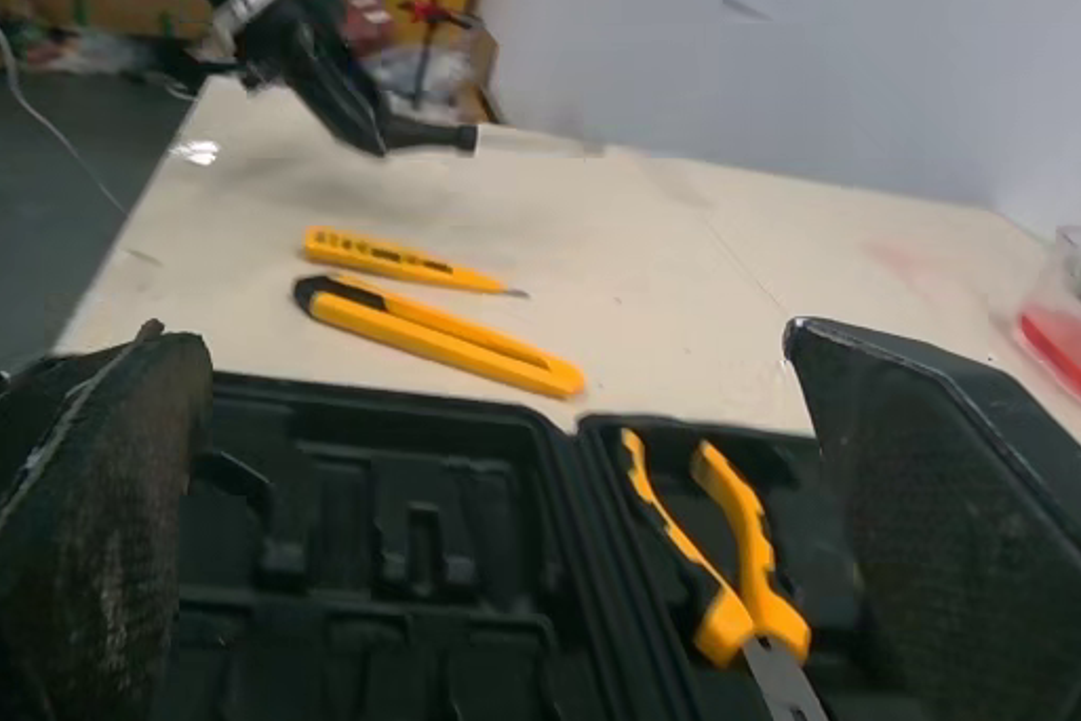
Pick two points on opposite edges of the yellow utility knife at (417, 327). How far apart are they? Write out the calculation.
True size ≈ 14.3 cm
Opposite edges: (295, 285), (582, 384)
Size in pixels = √((582 - 295)² + (384 - 285)²) = 304 px
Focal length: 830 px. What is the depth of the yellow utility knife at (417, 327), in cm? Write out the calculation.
Distance from the camera = focal length · true size / size in pixels = 830 · 14.3 / 304 = 39.0 cm
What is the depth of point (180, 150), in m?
0.53
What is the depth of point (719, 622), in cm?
24.0
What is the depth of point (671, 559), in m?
0.26
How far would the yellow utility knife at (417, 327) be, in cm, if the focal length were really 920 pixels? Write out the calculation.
Distance from the camera = focal length · true size / size in pixels = 920 · 14.3 / 304 = 43.3 cm
